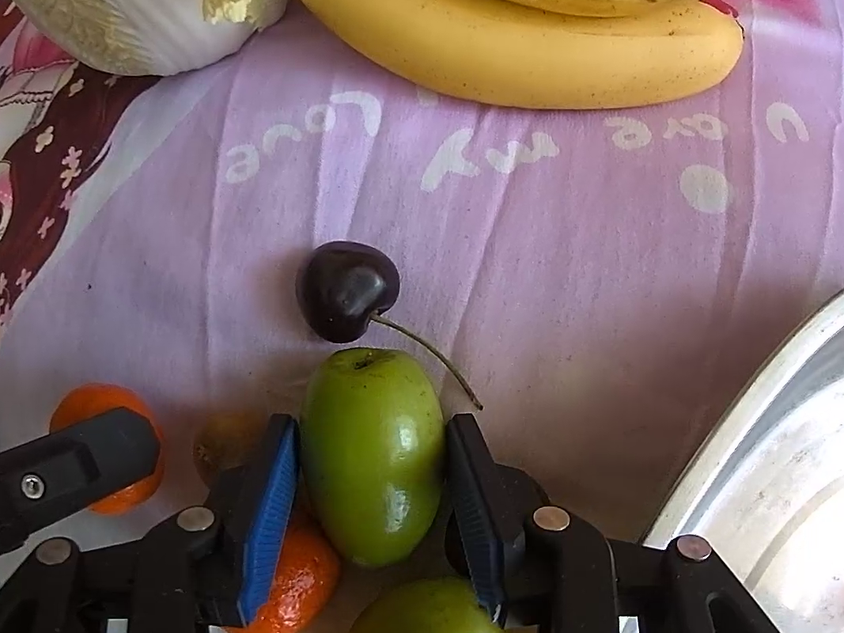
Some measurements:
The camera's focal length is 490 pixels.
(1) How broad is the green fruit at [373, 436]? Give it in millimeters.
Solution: Roughly 33 millimeters.
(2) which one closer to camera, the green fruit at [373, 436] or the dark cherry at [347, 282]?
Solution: Going with the green fruit.
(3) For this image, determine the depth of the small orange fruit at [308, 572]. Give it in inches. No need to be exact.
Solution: About 4 inches from the camera.
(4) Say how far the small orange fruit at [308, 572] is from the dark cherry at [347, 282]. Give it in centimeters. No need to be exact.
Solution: approx 7 centimeters
